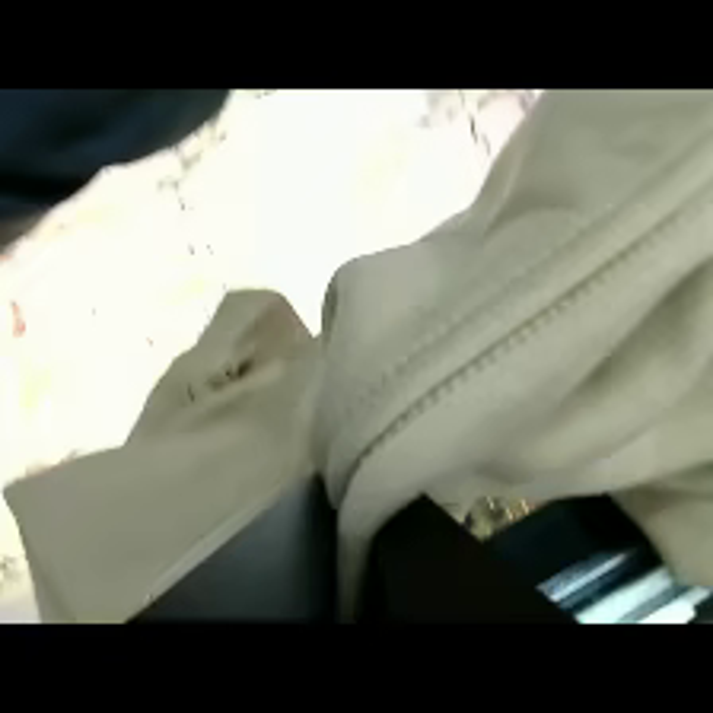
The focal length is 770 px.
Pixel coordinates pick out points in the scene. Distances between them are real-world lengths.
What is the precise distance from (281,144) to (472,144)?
118 mm

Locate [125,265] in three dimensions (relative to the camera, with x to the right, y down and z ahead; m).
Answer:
(-0.111, -0.056, 0.410)

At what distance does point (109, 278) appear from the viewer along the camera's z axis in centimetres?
40.7

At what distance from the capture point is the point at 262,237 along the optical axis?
0.43m

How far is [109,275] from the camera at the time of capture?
1.338ft

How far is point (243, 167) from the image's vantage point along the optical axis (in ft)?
1.42

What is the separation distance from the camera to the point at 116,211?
16.30 inches

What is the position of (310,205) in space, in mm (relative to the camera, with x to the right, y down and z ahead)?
(-13, -94, 438)

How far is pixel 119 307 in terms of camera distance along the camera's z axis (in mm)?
406

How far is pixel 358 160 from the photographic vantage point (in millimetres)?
452

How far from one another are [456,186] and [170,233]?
0.17m

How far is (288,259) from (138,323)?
0.293ft

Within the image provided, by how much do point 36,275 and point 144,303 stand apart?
57mm

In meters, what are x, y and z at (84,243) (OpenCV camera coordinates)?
(-0.132, -0.067, 0.408)

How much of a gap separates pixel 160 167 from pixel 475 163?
0.607 ft

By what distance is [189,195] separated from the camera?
0.42m

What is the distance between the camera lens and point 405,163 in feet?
1.50

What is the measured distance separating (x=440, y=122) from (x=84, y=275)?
0.23 metres
